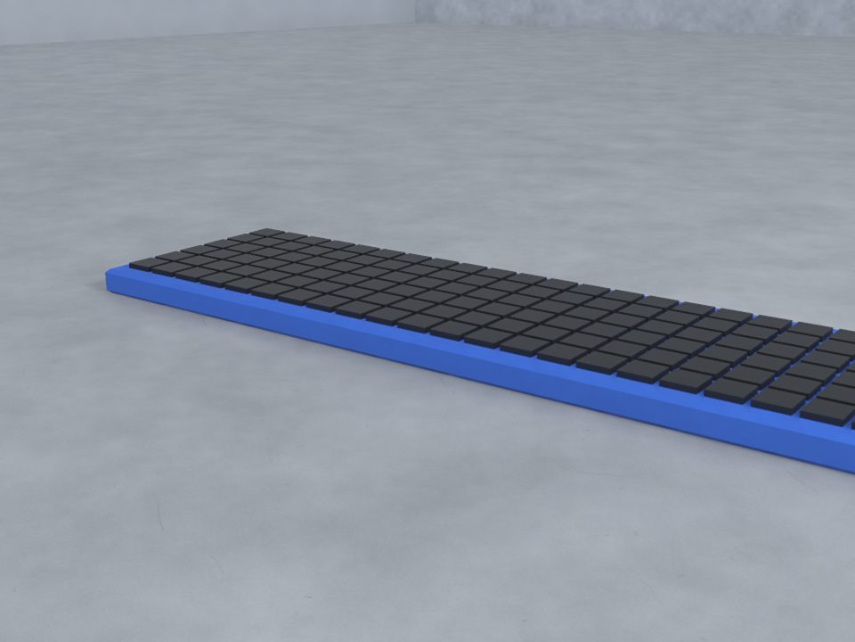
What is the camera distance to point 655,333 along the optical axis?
0.513 metres

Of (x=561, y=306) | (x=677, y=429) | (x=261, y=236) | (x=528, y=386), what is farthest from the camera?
(x=261, y=236)

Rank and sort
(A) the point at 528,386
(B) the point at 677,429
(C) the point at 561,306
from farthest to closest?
(C) the point at 561,306
(A) the point at 528,386
(B) the point at 677,429

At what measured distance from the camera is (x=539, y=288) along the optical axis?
0.587 metres

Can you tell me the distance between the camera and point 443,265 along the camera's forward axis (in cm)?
63.3

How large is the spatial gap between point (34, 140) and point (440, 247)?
0.651 meters

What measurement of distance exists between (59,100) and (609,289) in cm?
120.6

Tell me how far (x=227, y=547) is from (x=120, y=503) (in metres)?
0.052

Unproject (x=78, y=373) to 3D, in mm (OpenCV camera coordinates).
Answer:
(-158, 24, 514)

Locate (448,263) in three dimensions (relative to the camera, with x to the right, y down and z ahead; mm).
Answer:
(12, -32, 637)

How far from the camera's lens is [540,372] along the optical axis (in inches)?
18.85

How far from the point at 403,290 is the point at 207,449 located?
0.590ft

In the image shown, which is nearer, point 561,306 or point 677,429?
point 677,429

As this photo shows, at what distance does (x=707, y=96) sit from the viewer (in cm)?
162.7

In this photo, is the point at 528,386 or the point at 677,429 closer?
the point at 677,429

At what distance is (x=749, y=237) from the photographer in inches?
30.43

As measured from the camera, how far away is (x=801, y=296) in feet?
2.080

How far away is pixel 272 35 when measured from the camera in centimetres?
315.1

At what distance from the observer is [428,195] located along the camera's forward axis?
91.6 cm

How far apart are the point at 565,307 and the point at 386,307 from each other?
87 mm

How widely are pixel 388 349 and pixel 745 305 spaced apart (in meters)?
0.213

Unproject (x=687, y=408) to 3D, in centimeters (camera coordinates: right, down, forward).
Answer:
(10.1, 3.4, 44.2)
